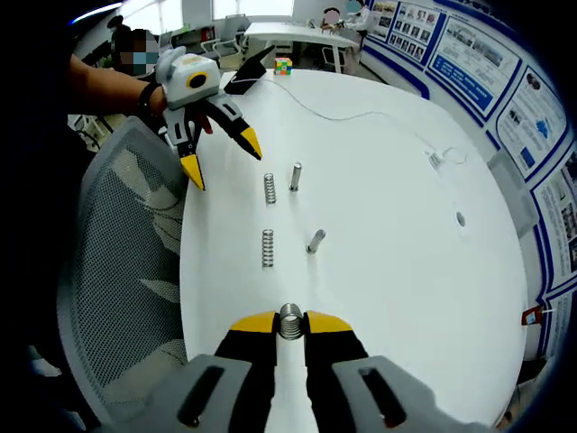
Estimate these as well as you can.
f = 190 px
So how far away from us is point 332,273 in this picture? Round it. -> Around 26 centimeters.
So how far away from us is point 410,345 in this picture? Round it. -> Around 21 centimeters.
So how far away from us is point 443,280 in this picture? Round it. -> Around 26 centimeters.
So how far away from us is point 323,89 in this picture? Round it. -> Around 49 centimeters.
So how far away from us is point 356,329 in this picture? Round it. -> Around 23 centimeters.
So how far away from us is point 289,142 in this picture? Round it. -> Around 36 centimeters.
